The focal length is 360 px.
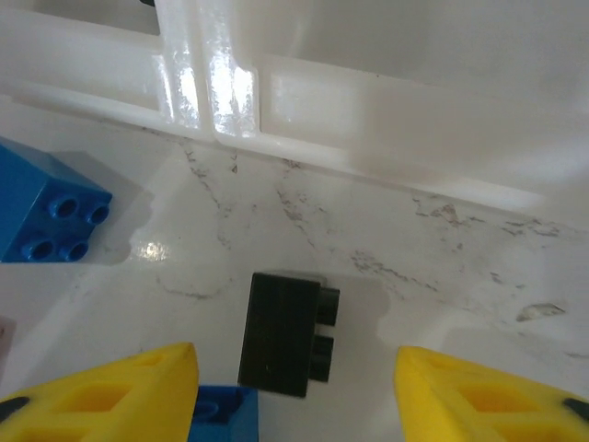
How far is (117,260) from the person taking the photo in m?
0.141

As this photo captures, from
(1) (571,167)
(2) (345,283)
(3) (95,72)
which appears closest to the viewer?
(1) (571,167)

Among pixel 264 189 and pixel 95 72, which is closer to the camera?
pixel 95 72

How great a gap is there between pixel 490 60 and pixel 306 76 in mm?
78

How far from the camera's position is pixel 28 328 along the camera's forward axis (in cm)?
14.4

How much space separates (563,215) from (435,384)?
0.192 feet

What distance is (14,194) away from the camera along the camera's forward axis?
0.114 meters

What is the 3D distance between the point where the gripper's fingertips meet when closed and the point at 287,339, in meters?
0.007

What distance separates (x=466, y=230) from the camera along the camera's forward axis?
0.123 m

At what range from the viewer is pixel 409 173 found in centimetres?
9.8

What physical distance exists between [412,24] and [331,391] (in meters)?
0.134

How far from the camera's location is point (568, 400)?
0.064 m

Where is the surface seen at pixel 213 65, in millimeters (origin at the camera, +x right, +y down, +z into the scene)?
(-20, -40, 91)

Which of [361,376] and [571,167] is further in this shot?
[361,376]

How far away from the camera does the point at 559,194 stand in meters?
0.089

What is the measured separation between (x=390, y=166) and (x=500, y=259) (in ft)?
0.183

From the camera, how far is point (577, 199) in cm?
8.8

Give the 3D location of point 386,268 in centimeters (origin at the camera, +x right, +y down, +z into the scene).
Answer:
(3.2, 1.5, 12.6)

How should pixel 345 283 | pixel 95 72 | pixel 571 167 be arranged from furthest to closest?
1. pixel 345 283
2. pixel 95 72
3. pixel 571 167

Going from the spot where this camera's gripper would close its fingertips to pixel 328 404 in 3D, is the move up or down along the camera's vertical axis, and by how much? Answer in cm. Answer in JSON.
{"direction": "down", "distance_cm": 2.6}

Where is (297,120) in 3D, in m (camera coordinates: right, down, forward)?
(0.001, -0.028, 0.097)

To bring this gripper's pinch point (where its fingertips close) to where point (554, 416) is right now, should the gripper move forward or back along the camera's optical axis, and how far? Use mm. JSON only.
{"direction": "back", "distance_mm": 34}

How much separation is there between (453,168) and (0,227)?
13.7cm

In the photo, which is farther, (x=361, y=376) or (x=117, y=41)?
(x=361, y=376)

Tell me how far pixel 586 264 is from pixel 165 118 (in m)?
0.142

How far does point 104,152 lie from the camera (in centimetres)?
14.6

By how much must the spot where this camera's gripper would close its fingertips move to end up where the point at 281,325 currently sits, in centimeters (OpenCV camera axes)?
(-0.4, -0.9, 0.4)
